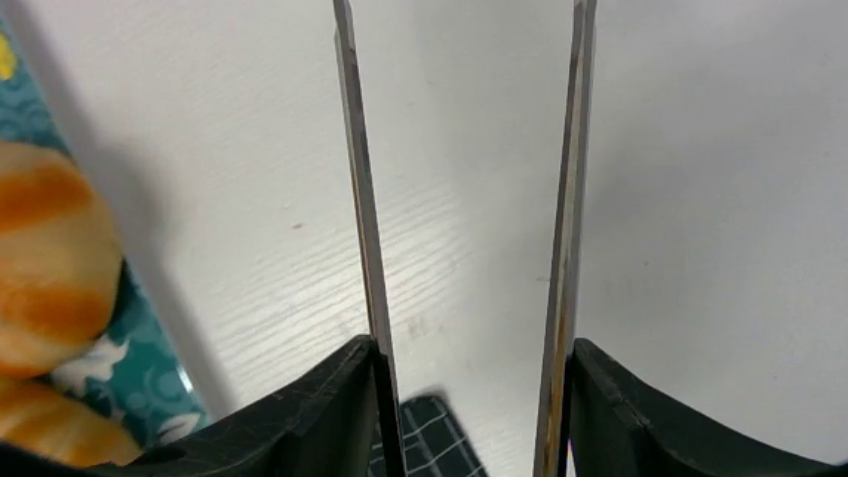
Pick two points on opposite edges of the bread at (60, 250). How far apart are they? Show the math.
Actual size ≈ 9.3 cm
Edge pixels: (60, 154), (60, 363)
Size in the image = 363 − 154 = 209 px
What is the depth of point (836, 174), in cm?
26.4
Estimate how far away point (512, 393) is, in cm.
28.1
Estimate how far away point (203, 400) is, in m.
0.288
